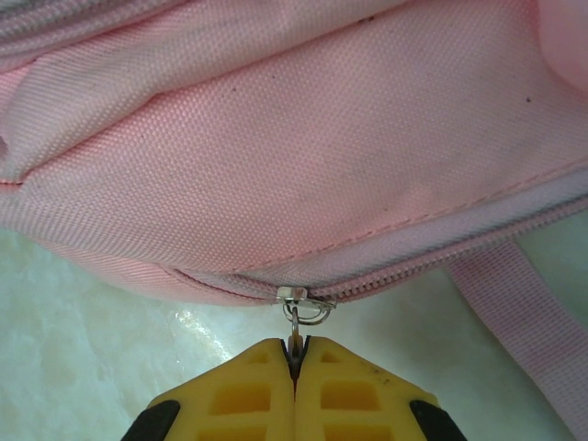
(1) Which is further into the scene, the point at (202,402) or the point at (428,387)?
Solution: The point at (428,387)
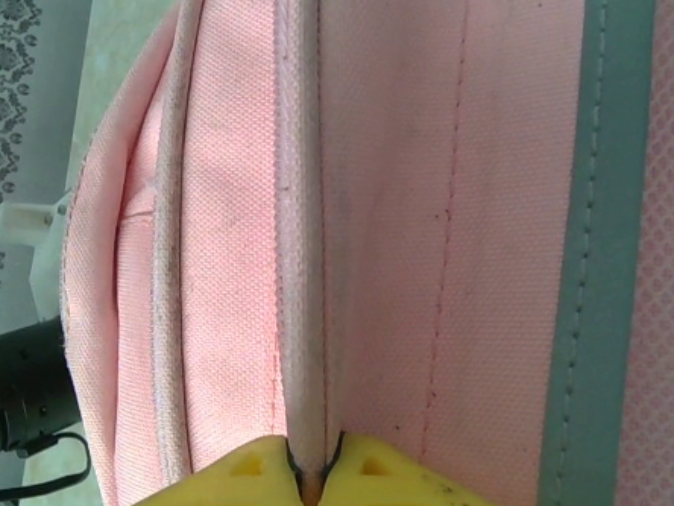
(2) Which is further into the scene, the point at (66,26) or the point at (465,351)?
Solution: The point at (66,26)
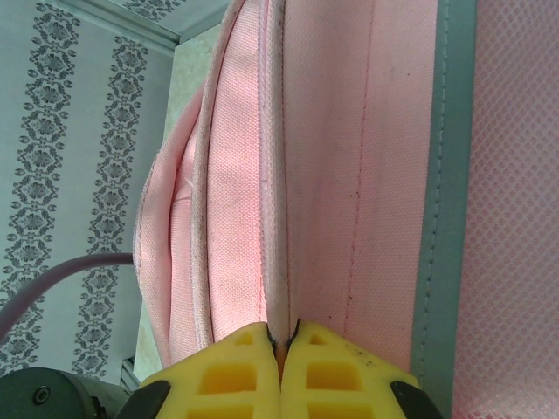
(3) Which is further into the scene, the point at (38,16) or the point at (354,388)?
Solution: The point at (38,16)
